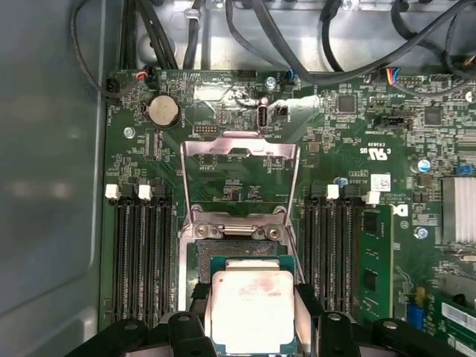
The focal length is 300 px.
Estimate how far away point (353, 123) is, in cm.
19.7
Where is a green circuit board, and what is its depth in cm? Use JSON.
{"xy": [327, 149], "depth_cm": 19.6}
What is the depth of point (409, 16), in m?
0.215
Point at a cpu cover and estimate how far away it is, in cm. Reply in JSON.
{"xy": [239, 149], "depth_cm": 19.5}
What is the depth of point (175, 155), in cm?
19.7
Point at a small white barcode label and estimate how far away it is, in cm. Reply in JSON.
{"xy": [381, 181], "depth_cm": 19.5}
